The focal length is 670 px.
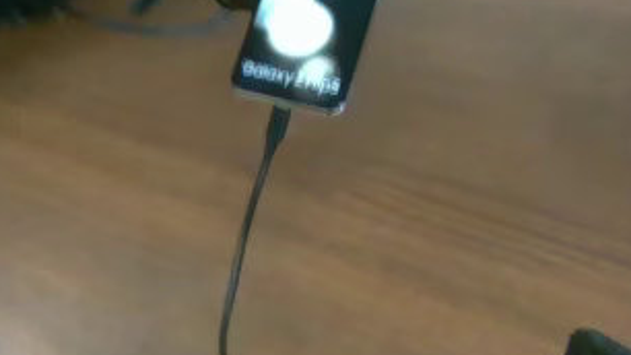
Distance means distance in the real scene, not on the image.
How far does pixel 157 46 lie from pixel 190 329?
14.72 inches

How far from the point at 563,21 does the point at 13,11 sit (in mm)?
507

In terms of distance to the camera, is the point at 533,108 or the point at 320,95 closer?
the point at 320,95

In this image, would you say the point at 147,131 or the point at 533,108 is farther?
the point at 147,131

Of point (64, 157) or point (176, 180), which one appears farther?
point (64, 157)

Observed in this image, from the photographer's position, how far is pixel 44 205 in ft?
2.278

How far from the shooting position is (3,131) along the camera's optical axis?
78.2 centimetres

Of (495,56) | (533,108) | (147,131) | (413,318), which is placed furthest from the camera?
(147,131)

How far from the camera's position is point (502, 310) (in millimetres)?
517

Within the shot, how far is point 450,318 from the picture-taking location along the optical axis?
0.523 m

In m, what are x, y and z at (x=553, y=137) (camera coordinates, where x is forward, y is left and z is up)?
(0.588, -0.203, 0.036)

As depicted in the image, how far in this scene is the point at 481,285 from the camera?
0.532 metres

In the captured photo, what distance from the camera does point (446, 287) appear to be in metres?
0.538

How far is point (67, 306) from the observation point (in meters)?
0.617

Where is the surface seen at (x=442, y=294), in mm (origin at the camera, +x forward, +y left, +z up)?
(535, -96, -88)

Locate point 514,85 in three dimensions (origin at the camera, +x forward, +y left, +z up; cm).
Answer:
(62.8, -18.3, 8.6)

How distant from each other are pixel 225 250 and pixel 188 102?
0.200 metres

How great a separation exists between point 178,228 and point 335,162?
16.1 centimetres

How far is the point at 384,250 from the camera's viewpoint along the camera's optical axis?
22.39 inches

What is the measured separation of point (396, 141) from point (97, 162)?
322mm

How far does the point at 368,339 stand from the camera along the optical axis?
53.0 cm

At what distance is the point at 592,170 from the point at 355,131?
0.209m

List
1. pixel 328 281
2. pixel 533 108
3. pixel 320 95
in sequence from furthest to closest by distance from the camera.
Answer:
pixel 533 108
pixel 328 281
pixel 320 95
